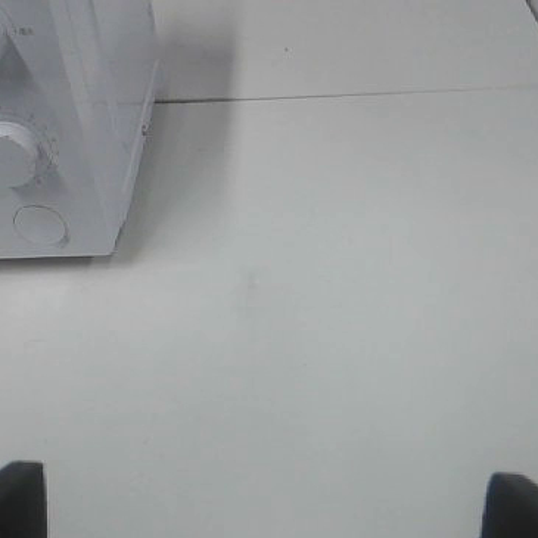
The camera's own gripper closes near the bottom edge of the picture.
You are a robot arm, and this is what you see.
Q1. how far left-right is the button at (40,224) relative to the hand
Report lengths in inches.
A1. 5.9 left

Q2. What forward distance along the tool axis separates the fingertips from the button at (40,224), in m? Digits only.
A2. 0.401

